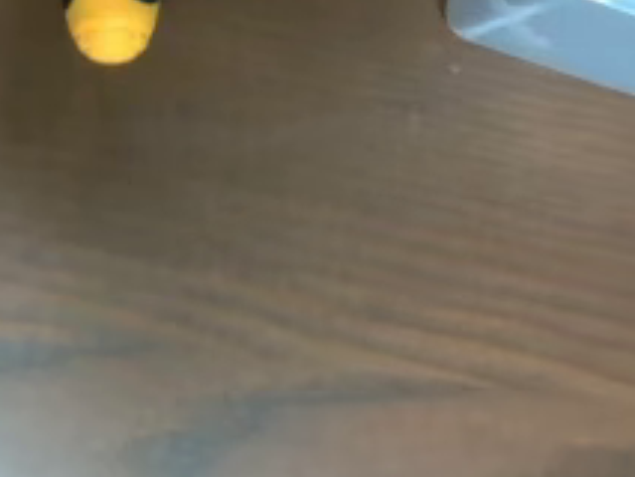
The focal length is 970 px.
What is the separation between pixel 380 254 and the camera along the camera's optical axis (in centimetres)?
31.0

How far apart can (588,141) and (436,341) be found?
8.3 cm

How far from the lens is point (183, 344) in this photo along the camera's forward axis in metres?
0.294

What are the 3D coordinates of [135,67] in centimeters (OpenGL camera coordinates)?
(-5.6, 5.3, -29.1)

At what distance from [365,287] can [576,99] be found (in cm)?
9.4

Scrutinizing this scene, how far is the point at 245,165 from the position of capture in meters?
0.300

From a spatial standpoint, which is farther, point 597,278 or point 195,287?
point 597,278

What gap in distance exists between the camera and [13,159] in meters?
0.282

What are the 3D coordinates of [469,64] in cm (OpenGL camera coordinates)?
(4.8, 5.7, -31.9)

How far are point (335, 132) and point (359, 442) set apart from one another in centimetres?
9.6

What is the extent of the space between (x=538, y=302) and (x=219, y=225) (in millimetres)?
106

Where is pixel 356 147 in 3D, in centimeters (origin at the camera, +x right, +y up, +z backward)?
(1.1, 2.9, -30.9)

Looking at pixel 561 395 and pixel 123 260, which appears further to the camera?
pixel 561 395

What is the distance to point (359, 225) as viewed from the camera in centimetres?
30.8

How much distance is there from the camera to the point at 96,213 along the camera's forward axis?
0.288m

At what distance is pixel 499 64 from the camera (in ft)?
1.054

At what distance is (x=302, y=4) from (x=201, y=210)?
0.239 feet

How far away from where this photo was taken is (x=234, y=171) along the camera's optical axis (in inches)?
11.76

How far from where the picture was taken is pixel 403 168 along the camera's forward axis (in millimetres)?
312

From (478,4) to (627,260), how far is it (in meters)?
0.102
